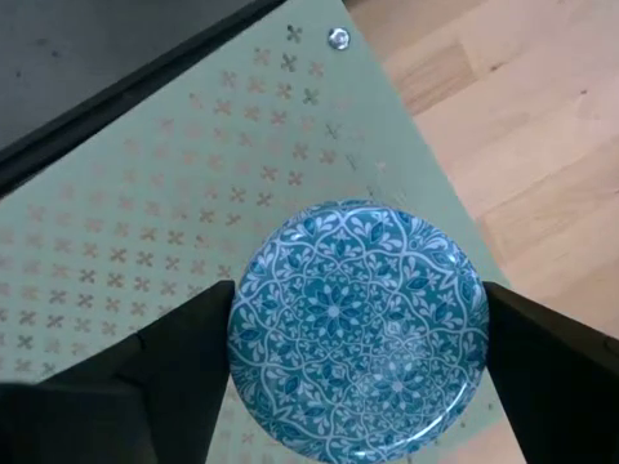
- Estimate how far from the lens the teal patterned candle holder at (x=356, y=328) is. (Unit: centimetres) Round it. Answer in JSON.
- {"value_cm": 9}
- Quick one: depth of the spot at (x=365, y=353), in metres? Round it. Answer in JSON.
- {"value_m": 0.09}
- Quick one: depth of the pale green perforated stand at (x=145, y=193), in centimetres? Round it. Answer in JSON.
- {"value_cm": 17}
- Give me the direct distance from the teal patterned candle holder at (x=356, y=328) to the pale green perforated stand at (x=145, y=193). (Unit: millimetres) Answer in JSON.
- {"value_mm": 121}
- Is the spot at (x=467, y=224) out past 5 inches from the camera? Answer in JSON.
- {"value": true}
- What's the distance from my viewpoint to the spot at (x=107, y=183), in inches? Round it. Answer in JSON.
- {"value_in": 7}
